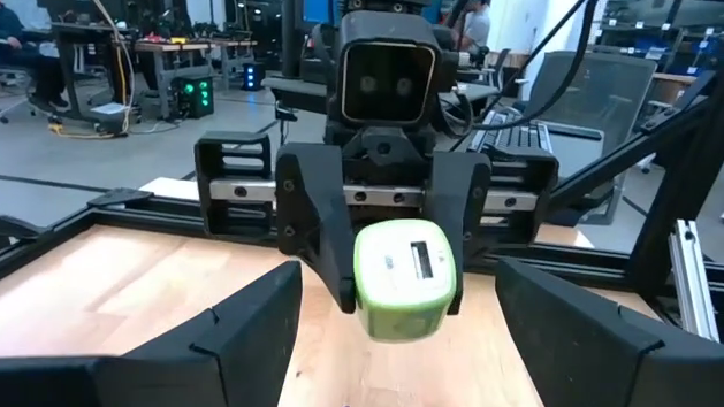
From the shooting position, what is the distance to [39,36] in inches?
136.15

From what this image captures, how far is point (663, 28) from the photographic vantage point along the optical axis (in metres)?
3.938

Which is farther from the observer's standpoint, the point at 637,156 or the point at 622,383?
the point at 637,156

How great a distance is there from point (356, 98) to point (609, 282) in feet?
1.442

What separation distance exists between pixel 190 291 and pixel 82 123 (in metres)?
4.211

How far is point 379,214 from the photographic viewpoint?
0.673 ft

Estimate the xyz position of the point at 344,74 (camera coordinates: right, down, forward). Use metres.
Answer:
(-0.008, -0.062, 0.180)

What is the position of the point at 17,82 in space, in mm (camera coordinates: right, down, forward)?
(-3502, -1236, 3787)

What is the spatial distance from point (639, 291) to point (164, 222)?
608 millimetres

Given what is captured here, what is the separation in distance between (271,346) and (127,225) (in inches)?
19.90

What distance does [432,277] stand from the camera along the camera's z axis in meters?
0.105

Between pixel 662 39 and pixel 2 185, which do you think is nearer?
pixel 2 185

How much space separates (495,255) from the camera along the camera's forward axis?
0.473 m

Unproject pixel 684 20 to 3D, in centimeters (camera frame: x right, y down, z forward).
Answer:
(343.2, -195.5, 394.5)

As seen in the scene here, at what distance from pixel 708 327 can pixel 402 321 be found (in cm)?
44.4

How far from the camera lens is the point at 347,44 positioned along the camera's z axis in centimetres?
17.1

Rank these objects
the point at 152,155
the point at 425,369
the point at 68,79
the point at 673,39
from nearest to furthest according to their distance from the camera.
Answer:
the point at 425,369 → the point at 152,155 → the point at 68,79 → the point at 673,39

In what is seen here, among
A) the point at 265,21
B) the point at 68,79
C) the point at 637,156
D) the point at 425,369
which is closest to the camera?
the point at 425,369

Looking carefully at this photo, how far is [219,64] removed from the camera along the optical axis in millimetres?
5180

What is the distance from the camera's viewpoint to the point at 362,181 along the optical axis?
196 mm

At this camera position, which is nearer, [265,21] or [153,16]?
[153,16]

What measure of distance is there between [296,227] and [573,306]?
0.132 m

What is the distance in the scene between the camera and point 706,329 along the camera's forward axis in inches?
14.73
